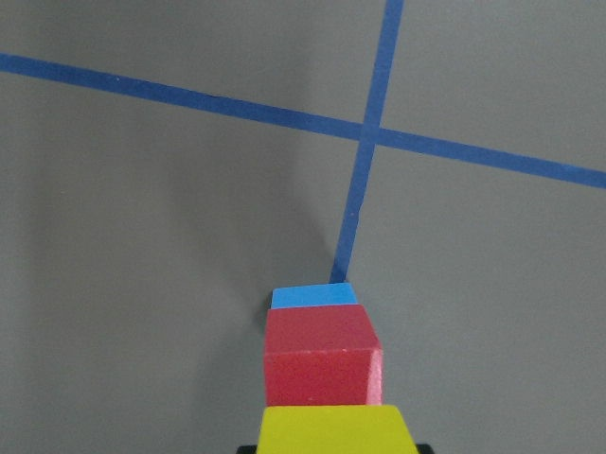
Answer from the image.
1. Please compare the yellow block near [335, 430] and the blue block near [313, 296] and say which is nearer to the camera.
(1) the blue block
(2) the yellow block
(2)
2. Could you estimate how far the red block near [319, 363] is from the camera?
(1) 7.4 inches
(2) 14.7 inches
(1)
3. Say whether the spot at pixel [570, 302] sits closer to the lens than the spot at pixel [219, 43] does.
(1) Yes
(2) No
(2)
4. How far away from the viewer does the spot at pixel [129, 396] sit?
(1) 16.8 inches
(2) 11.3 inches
(2)
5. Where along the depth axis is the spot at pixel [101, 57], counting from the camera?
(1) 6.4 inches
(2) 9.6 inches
(2)
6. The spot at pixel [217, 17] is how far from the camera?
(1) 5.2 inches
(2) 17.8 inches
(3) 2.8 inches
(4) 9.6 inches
(4)
